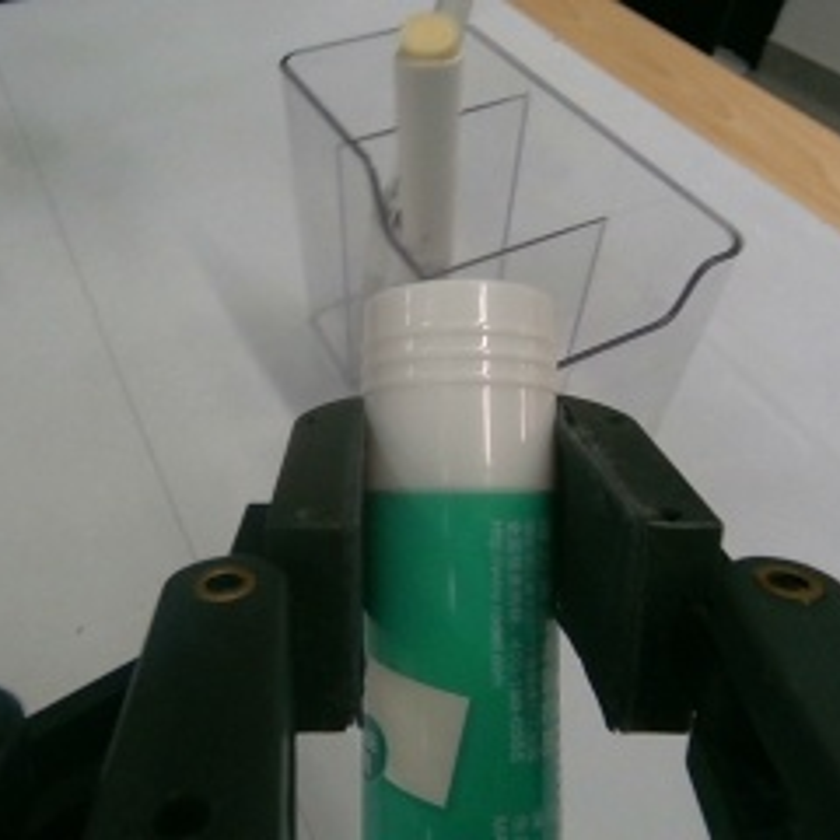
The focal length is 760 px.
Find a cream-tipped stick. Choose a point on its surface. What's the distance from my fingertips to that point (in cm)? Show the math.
Where the fingertips would meet: pixel (450, 476), depth ≈ 11.2 cm
Cream-tipped stick: pixel (428, 134), depth ≈ 14.7 cm
Ahead = object depth - fingertip depth = 14.7 - 11.2 = 3.5 cm
Right of the fingertips ≈ -0.1 cm
Down from the fingertips ≈ -6.4 cm
Total distance = √(ahead² + right² + down²) = √(3.5² + (-0.1)² + (-6.4)²) = 7.3 cm
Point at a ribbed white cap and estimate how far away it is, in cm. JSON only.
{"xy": [460, 390], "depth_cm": 9.4}
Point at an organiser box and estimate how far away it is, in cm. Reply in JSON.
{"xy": [526, 211], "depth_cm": 23.7}
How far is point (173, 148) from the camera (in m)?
0.370
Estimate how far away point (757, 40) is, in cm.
170.8
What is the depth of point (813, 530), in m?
0.233
